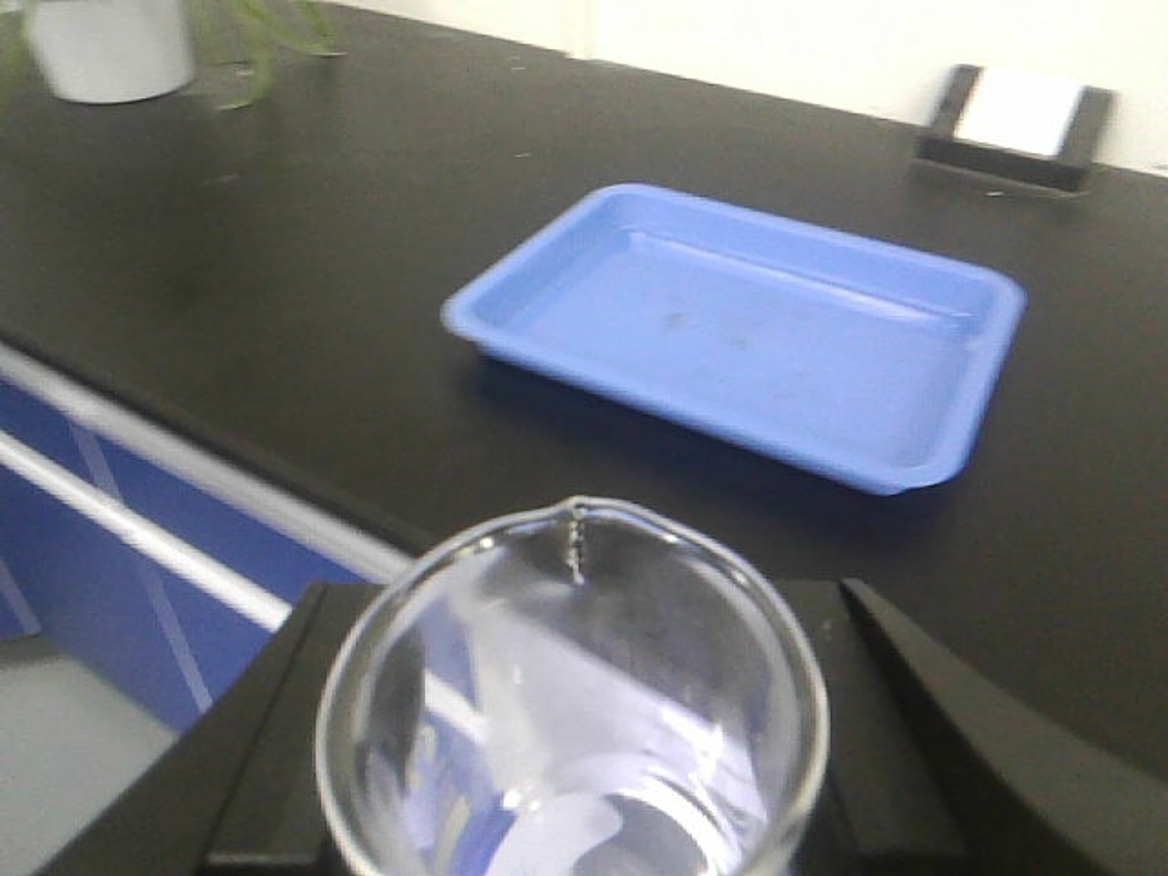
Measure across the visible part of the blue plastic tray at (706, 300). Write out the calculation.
Actual size ≈ 33.2 cm
Opposite edges: (531, 237), (986, 401)
Apparent size = √((986 - 531)² + (401 - 237)²) = 484 px
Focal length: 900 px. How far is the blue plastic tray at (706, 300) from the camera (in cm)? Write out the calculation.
Distance from the camera = focal length × actual size / apparent size = 900 × 33.2 / 484 = 61.7 cm
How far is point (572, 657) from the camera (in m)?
0.115
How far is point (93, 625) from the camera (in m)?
1.046
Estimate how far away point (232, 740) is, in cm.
8.5
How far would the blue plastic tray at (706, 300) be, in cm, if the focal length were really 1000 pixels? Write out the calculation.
Distance from the camera = focal length × actual size / apparent size = 1000 × 33.2 / 484 = 68.6 cm
